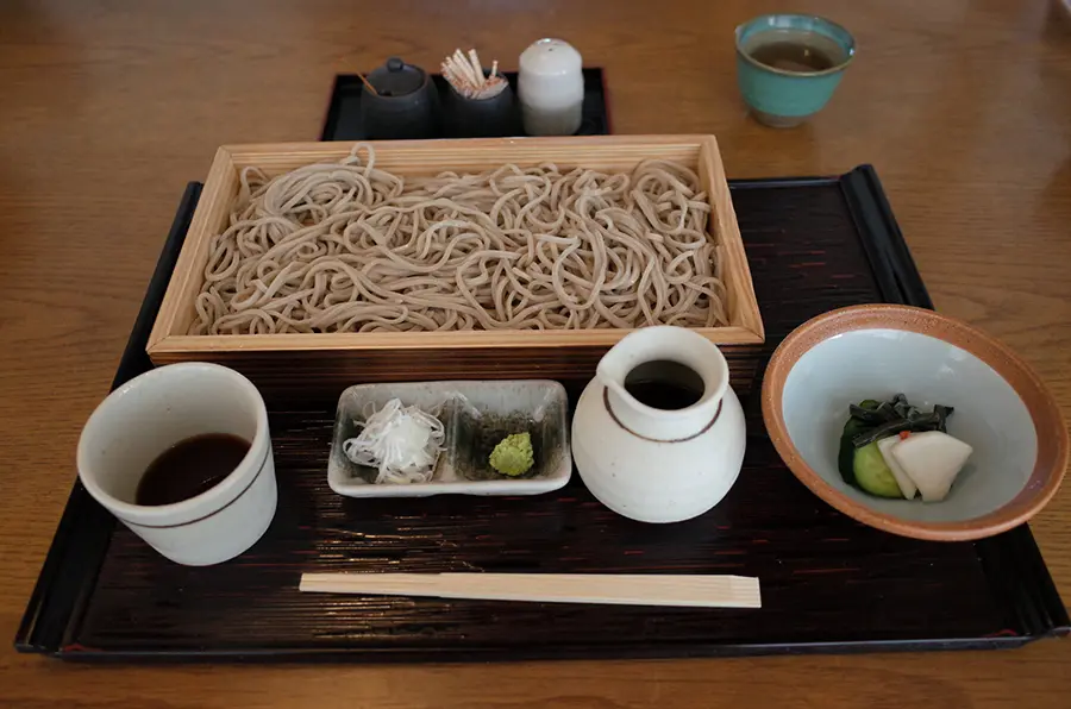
The small black tray at (354,93) is farther from the camera than the wooden chopstick at (546,588) by 29.4 cm.
Between the spot at (57,66) and the white ceramic pitcher, the one lying at greater depth is the spot at (57,66).
Measured from the camera, the white ceramic cup is 47.4 cm away.
Out of the soba noodle and the black lacquer tray at (558,528), closest to the camera is the black lacquer tray.
In the comparison between the spot at (1054,140) and the spot at (369,557), the closer to the camera is the spot at (369,557).
The depth of the spot at (1032,33) is 80.3 cm.
